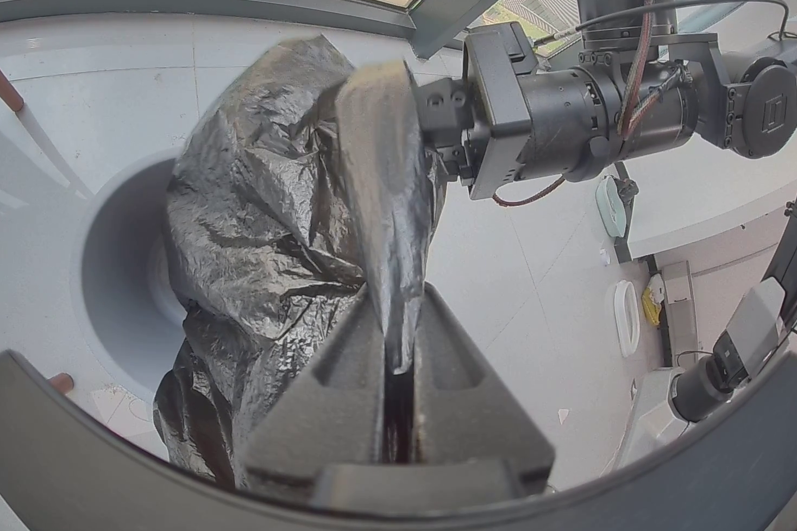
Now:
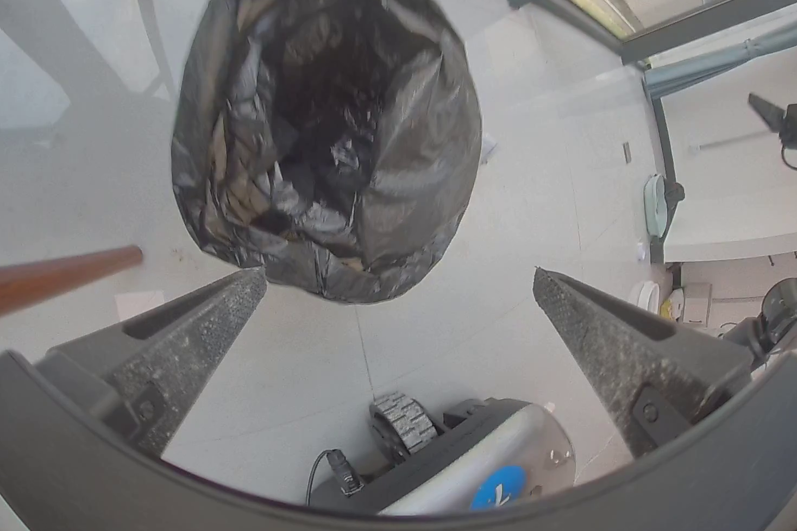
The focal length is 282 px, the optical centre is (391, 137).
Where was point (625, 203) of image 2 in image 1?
[577, 217]
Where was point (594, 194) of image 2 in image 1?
[540, 222]
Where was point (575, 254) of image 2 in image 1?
[530, 290]
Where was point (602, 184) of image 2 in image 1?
[548, 208]
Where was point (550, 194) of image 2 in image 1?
[488, 241]
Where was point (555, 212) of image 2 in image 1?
[498, 257]
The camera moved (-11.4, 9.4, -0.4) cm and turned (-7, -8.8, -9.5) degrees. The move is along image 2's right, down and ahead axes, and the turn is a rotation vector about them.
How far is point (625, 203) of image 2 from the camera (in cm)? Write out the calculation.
Same point in image 1: (577, 217)
Lens distortion: too large to triangulate
Estimated depth ≈ 114.1 cm
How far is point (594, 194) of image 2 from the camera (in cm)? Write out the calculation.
Same point in image 1: (540, 222)
Lens distortion: too large to triangulate
Estimated depth ≈ 92.7 cm
